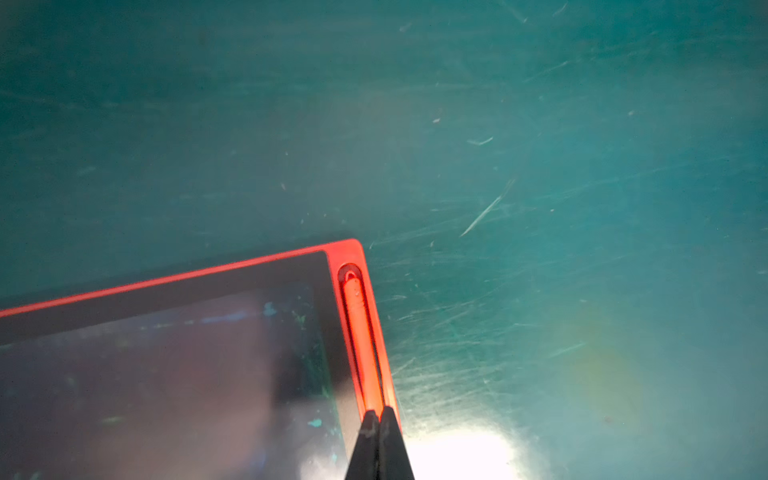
the writing tablet located at <347, 251> distance (gripper tips) (inches): 2.3
the slim red stylus located at <360, 332> distance (gripper tips) (inches): 1.2
